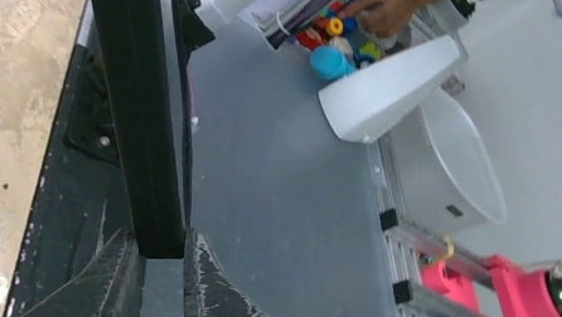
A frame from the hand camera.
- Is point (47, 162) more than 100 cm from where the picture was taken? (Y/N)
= N
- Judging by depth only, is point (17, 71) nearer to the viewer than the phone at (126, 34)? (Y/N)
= N
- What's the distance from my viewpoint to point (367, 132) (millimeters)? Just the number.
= 879
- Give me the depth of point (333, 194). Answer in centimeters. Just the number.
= 77.8
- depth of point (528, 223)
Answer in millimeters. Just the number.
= 2437
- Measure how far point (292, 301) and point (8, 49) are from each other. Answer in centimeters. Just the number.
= 39.6
